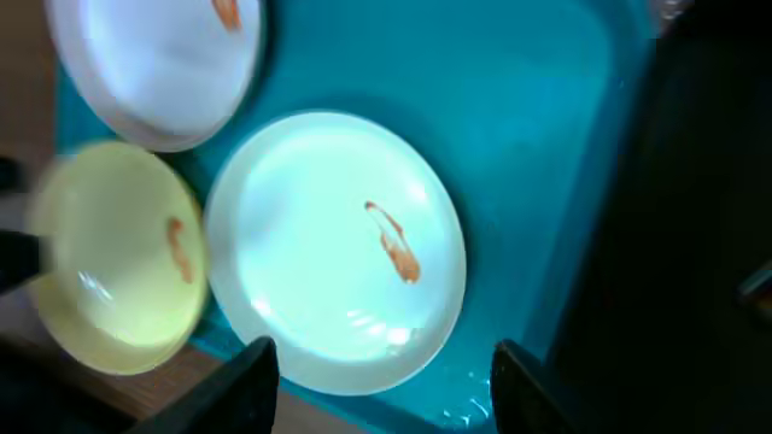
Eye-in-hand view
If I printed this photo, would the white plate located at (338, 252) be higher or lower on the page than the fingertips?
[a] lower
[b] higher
b
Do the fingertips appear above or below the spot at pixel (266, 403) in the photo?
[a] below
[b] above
b
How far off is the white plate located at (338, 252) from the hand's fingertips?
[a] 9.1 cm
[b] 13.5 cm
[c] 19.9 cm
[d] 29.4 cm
c
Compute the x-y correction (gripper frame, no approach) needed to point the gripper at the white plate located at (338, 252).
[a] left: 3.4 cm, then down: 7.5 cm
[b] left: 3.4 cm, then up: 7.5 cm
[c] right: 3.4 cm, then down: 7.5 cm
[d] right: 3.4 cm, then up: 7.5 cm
a
